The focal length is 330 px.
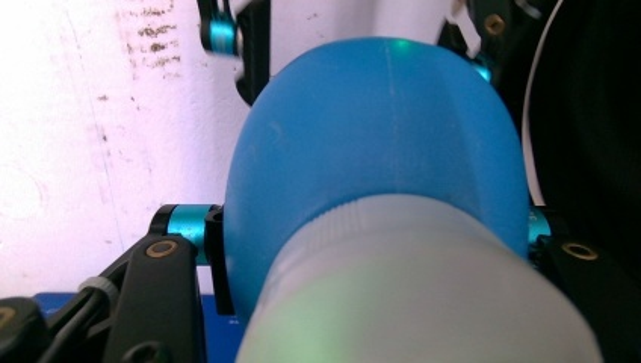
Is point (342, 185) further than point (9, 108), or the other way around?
point (9, 108)

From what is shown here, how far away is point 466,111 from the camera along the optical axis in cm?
8.1

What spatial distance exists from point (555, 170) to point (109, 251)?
438 mm

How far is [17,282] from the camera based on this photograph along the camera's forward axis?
306 millimetres

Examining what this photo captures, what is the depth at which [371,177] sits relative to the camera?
0.075 meters

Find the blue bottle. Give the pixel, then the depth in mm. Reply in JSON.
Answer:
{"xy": [378, 167], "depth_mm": 75}

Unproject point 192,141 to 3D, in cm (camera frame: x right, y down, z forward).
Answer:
(-10.4, -3.3, 26.5)

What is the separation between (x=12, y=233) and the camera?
291mm

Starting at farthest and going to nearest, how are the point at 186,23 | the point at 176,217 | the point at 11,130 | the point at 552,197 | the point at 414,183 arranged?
the point at 552,197, the point at 11,130, the point at 186,23, the point at 176,217, the point at 414,183

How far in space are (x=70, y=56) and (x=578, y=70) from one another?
0.405m

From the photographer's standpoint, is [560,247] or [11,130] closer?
[560,247]

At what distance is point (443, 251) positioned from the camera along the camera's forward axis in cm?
5.6

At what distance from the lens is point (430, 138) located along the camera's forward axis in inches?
3.06

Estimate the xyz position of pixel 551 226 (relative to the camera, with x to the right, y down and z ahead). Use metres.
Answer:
(0.065, 0.013, 0.092)

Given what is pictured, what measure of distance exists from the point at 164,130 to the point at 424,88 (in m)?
0.238

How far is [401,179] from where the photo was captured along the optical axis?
0.075m

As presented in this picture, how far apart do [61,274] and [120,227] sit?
8.0cm

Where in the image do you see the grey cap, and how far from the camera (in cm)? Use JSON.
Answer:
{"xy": [408, 288], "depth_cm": 5.1}

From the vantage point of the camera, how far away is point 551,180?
34.1 cm
